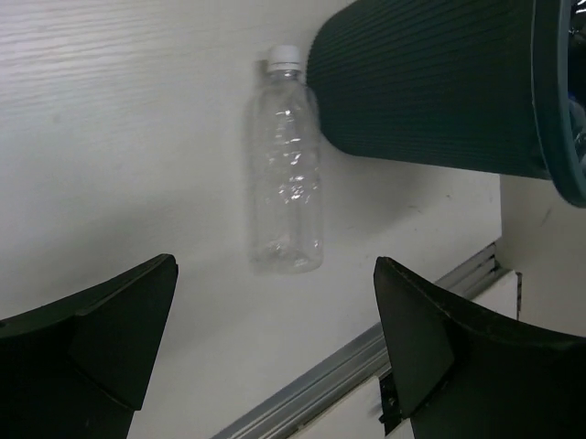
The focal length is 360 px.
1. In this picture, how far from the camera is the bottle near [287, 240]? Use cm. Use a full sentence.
Looking through the camera, the bottle near [287, 240] is about 40.0 centimetres away.
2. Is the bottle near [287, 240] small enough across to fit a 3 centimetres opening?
No
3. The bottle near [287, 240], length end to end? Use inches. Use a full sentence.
Along its longest axis, the bottle near [287, 240] measures 9.2 inches.
